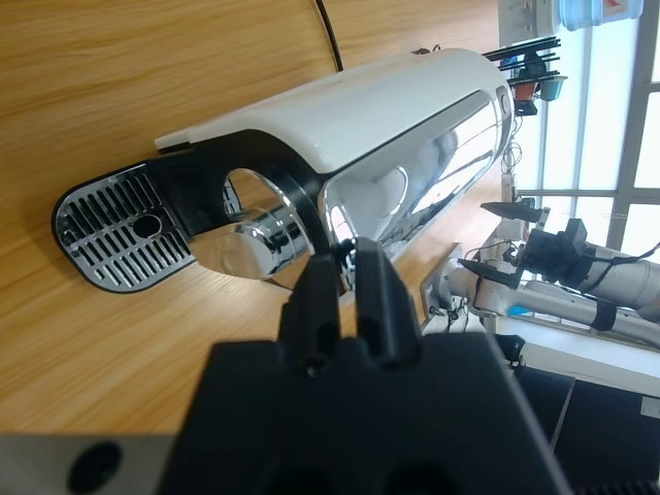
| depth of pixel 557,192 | 2.542 m |
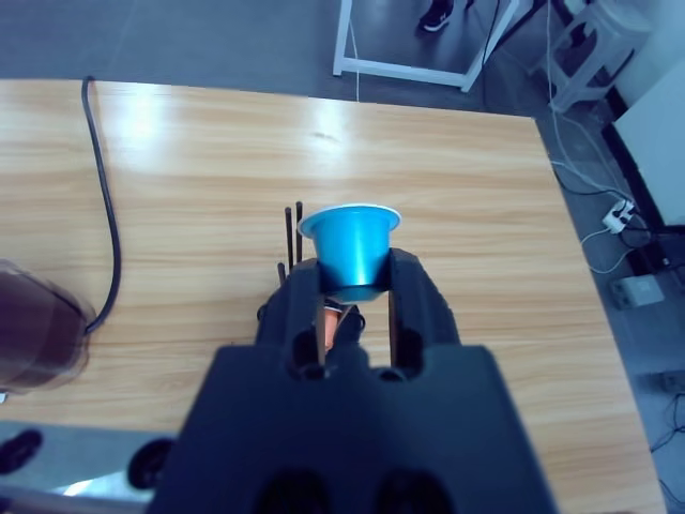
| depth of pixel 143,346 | 0.321 m |
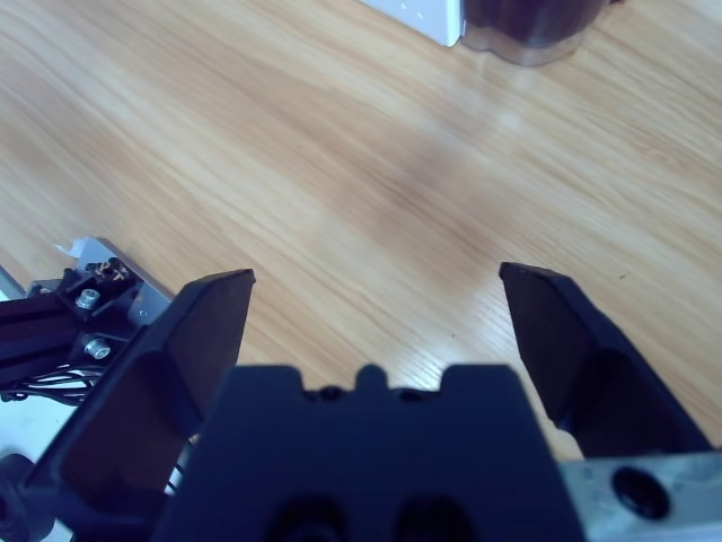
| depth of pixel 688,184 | 0.196 m |
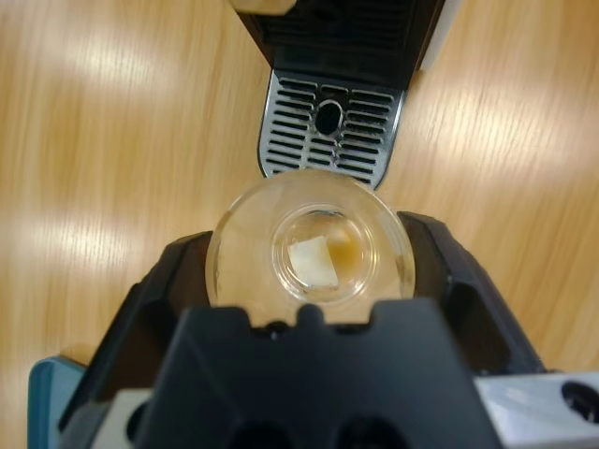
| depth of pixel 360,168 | 0.170 m |
